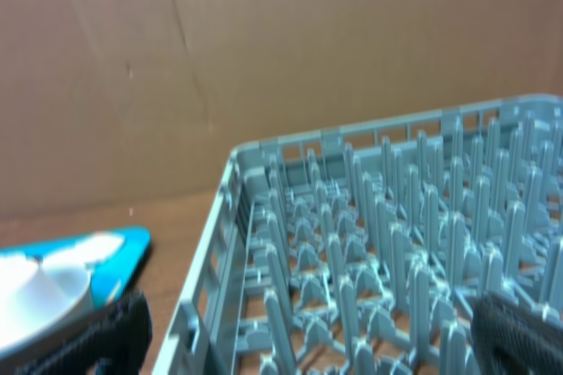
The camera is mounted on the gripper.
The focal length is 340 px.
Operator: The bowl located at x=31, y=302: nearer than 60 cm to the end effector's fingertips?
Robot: Yes
